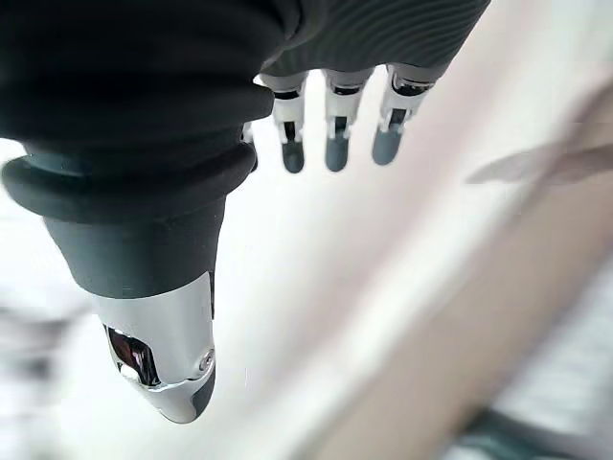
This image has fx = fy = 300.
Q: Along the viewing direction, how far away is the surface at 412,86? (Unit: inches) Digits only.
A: 4.7
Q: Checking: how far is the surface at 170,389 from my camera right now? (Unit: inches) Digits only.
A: 3.1
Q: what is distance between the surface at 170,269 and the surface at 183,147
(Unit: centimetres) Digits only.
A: 2.5
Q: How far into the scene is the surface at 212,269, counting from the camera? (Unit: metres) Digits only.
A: 0.074
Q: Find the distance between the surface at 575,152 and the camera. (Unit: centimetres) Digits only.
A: 35.0
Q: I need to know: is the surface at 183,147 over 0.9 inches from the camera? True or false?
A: true
